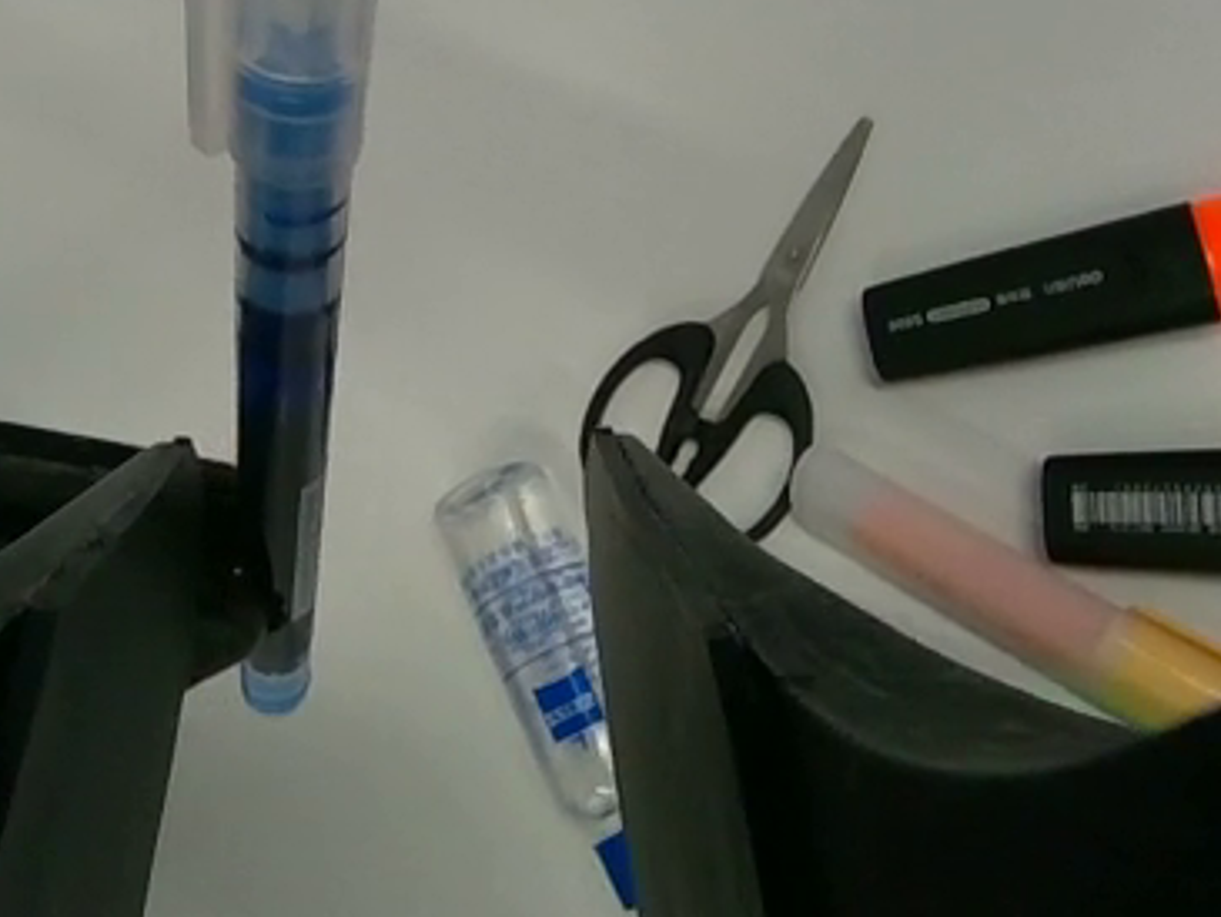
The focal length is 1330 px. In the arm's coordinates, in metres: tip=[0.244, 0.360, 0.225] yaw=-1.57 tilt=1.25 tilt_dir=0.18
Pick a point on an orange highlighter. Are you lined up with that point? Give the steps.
Orange highlighter: at (1135, 664)
Where the gripper would land if lowered vertically: (391, 468)
Offset right in the image ≈ 0.063 m
Offset up in the image ≈ -0.016 m
Image right, in the arm's axes = (cos(yaw), sin(yaw)) = (cos(-1.57), sin(-1.57)) = (0.001, -1.000)
Image up, in the arm's axes = (-sin(yaw), cos(yaw)) = (1.000, 0.001)
Move = offset right · image right + offset up · image up = 0.063 · (0.001, -1.000) + (-0.016) · (1.000, 0.001) = (-0.016, -0.063) m
Target = tip + move = (0.244, 0.360) + (-0.016, -0.063) = (0.228, 0.297) m
Length of the move = √((-0.016)² + (-0.063)²) = 0.065 m
Lined up (within 0.02 m)? 0.065 ≥ 0.02, so no
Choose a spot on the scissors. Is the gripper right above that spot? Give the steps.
Scissors: at (694, 353)
Where the gripper would land if lowered vertically: (391, 468)
Offset right in the image ≈ -0.027 m (measured parallel to the ground, though from here the point appears right of the landing spot)
Offset up in the image ≈ 0.066 m
Image right, in the arm's axes = (cos(yaw), sin(yaw)) = (cos(-1.57), sin(-1.57)) = (0.001, -1.000)
Image up, in the arm's axes = (-sin(yaw), cos(yaw)) = (1.000, 0.001)
Move = offset right · image right + offset up · image up = -0.027 · (0.001, -1.000) + 0.066 · (1.000, 0.001) = (0.066, 0.027) m
Target = tip + move = (0.244, 0.360) + (0.066, 0.027) = (0.310, 0.387) m
Length of the move = √(0.066² + 0.027²) = 0.071 m
Lined up (within 0.02 m)? 0.071 ≥ 0.02, so no
